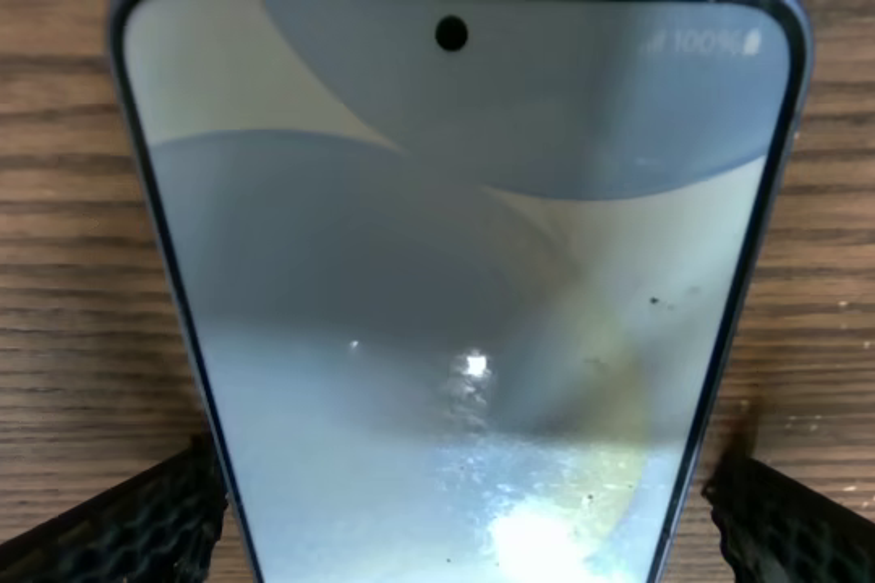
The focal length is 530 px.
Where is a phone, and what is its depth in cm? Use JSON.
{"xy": [460, 178], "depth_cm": 6.6}
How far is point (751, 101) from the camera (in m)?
0.06
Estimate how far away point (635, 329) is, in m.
0.08
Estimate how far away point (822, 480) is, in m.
0.10
